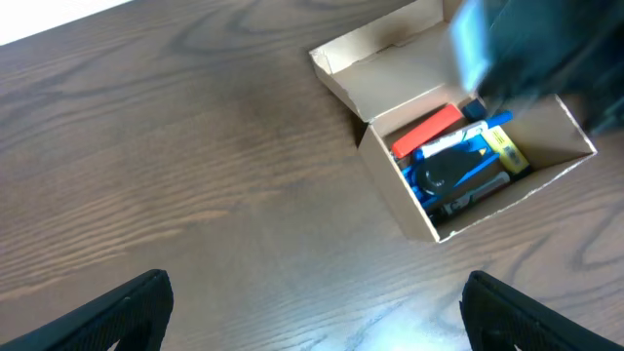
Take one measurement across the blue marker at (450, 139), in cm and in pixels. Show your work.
Actual span ≈ 12.5 cm
Opposite edges: (414, 156), (511, 112)
Span in pixels = sqrt((511 - 414)^2 + (156 - 112)^2) = 107 px
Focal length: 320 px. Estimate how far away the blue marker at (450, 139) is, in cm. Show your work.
Depth = focal length * actual span / span in pixels = 320 * 12.5 / 107 = 37.4 cm
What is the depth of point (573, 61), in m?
0.18
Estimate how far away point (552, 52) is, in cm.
18.0
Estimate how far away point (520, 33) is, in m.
0.17
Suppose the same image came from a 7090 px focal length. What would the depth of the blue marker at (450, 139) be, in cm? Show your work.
Depth = focal length * actual span / span in pixels = 7090 * 12.5 / 107 = 828.3 cm
